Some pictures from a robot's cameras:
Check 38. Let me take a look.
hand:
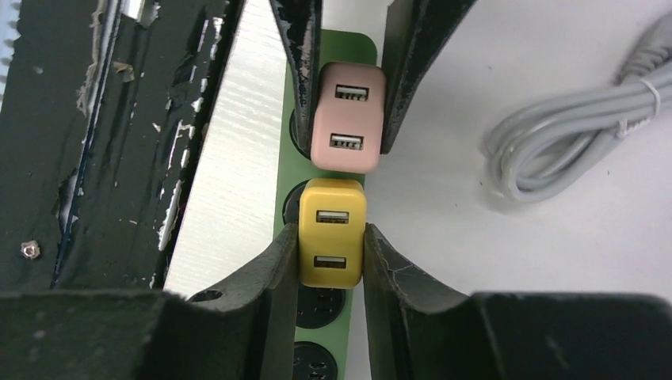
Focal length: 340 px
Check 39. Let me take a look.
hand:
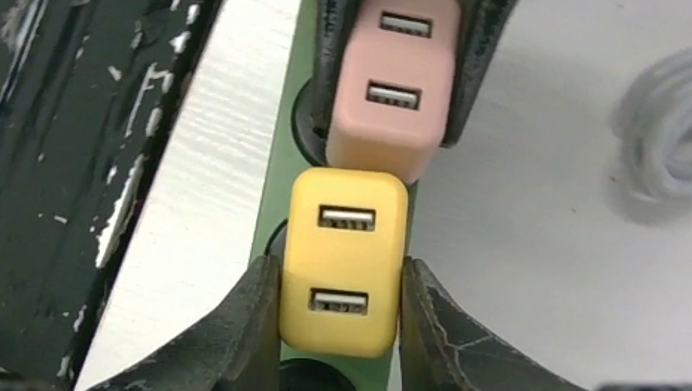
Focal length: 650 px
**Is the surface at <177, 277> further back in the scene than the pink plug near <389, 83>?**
yes

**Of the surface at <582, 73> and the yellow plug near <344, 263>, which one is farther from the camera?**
surface at <582, 73>

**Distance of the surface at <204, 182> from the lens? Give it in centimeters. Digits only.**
25.7

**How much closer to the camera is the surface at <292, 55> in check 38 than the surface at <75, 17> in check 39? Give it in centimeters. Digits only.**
15.2

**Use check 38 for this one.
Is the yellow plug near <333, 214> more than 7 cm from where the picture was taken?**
yes

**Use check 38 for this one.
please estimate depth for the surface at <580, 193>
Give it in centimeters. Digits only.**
21.5

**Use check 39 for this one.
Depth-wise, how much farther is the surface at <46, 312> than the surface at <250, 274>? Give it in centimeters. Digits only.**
12.4

